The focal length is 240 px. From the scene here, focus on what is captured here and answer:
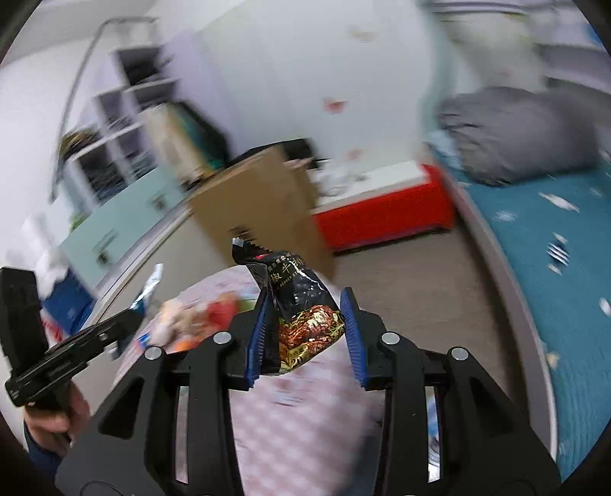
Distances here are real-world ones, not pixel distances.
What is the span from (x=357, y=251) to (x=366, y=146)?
688 mm

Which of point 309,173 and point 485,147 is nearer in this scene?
point 485,147

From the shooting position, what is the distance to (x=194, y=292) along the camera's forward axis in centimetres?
52.2

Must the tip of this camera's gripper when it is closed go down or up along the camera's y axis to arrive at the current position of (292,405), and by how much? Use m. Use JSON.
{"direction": "down", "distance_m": 0.152}

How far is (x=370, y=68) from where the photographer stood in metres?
1.105

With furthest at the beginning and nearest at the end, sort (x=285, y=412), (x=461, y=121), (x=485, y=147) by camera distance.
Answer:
(x=461, y=121) → (x=485, y=147) → (x=285, y=412)

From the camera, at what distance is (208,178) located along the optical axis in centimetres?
123.9

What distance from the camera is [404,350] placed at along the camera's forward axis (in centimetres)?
6.7

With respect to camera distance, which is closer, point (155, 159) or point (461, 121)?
point (461, 121)

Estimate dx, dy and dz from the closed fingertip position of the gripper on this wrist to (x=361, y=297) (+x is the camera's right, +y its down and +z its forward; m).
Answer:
(0.287, 0.294, 1.066)

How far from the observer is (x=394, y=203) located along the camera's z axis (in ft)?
4.000

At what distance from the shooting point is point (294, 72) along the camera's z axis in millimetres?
1210

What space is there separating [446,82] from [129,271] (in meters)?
1.906

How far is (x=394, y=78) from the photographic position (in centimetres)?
110.7

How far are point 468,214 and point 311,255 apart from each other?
78.1cm

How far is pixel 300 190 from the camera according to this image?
1.259 metres

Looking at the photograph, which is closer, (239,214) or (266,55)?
(239,214)

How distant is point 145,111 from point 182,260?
35.27 inches

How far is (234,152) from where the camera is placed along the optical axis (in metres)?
1.520

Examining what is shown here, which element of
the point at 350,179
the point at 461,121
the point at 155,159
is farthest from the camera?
the point at 350,179

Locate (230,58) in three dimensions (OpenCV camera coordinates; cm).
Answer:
(-51.7, -119.2, 119.1)

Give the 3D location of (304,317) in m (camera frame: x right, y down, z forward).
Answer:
(-0.001, 0.038, 0.104)

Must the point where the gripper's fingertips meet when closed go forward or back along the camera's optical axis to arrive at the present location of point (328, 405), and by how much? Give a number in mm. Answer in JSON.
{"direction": "forward", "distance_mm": 66}

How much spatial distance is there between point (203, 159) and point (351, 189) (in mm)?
879

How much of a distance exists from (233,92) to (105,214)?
44.40 inches

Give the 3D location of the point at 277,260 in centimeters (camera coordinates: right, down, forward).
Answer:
(-1.5, 1.3, 12.4)

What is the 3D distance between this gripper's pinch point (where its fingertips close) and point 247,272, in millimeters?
379
